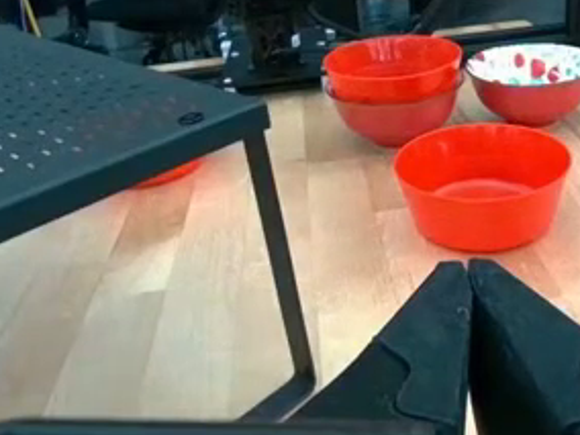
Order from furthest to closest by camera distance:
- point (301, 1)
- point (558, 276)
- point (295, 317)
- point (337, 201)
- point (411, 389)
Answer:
point (301, 1) > point (337, 201) > point (558, 276) > point (295, 317) > point (411, 389)

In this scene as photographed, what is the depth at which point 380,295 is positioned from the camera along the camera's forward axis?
15.48 inches

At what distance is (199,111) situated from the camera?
267 millimetres

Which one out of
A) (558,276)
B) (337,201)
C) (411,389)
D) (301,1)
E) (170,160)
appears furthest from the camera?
(301,1)

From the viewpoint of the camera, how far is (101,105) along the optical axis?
290 millimetres

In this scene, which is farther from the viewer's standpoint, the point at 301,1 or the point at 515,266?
the point at 301,1

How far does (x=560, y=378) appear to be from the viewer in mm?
63

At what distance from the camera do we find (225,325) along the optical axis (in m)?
0.395

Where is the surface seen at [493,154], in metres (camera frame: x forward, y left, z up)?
(0.475, -0.151, 0.047)

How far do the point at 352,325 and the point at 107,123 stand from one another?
0.177m

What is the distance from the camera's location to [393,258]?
424mm

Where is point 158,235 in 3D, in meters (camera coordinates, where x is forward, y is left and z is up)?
(0.504, 0.092, -0.013)

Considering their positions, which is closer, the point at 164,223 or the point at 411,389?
the point at 411,389

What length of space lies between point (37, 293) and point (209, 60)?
0.451 metres

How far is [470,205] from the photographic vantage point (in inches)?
15.39

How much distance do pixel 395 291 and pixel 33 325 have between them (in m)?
0.216

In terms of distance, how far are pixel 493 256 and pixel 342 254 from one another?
9.9 cm

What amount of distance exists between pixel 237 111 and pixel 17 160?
3.07 inches

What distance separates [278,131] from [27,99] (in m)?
0.355

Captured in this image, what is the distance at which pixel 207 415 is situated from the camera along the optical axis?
0.336m

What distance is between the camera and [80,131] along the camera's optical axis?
0.873 ft

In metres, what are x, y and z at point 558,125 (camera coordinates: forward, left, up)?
(0.568, -0.244, 0.083)

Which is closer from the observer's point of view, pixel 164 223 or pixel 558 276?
pixel 558 276
